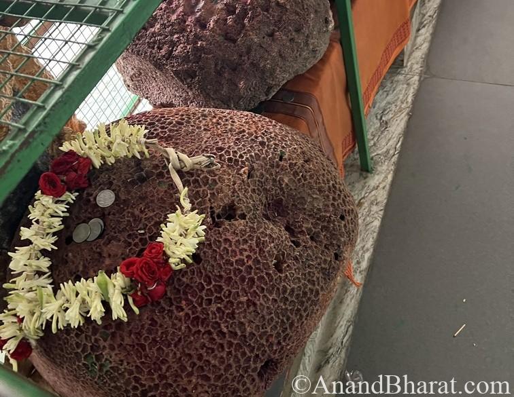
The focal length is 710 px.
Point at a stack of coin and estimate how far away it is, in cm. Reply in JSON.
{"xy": [88, 231], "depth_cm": 90.5}
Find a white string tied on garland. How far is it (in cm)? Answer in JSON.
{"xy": [181, 161], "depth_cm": 92.4}
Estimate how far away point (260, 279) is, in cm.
91.1
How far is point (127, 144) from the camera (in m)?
0.931
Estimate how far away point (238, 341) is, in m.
0.895
